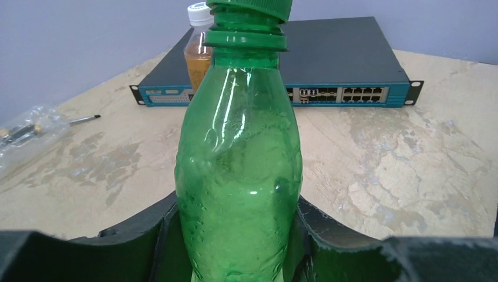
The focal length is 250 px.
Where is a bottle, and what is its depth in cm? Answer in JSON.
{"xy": [239, 167], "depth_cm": 8.3}
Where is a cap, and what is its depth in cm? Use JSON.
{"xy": [201, 17], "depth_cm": 27.1}
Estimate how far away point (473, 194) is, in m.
0.273
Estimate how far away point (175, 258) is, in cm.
9.6
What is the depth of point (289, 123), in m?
0.091
